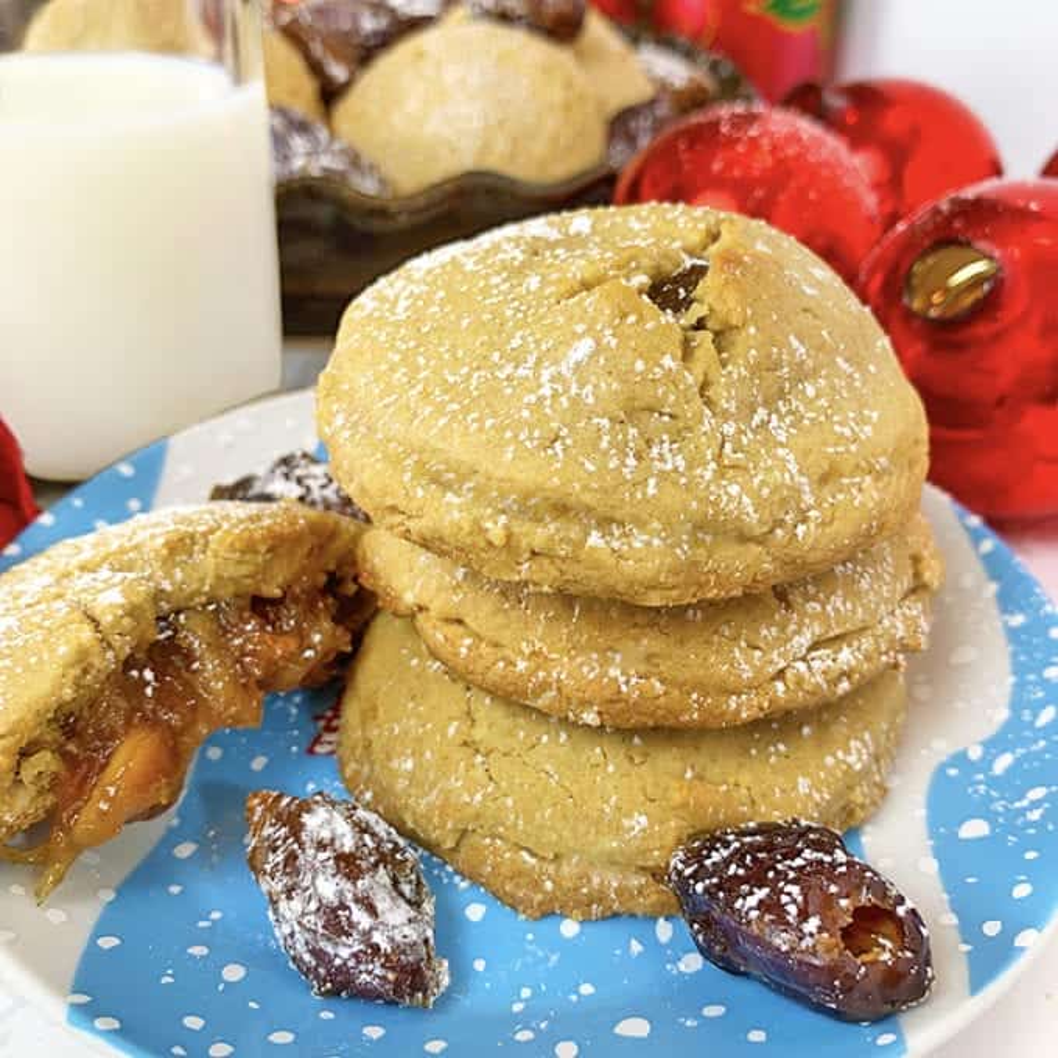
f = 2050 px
quick q: the stack of cookie at (624, 548) under 200 millimeters from the cam?
no
What's the depth to the halved dried date at (803, 918)?
293 millimeters
Could you work out the distance between the halved dried date at (803, 918) and the spot at (1029, 192)?
181 millimeters
Distance between the round cookie at (623, 405) and the red christmas ornament at (764, 176) please
142 millimeters
What distance is the round cookie at (623, 405) from the camera at?
307 millimeters
dist the stack of cookie at (624, 548) to the spot at (917, 872)?
72 millimeters
What depth does the camera see the red christmas ornament at (764, 176) at?
433 millimeters
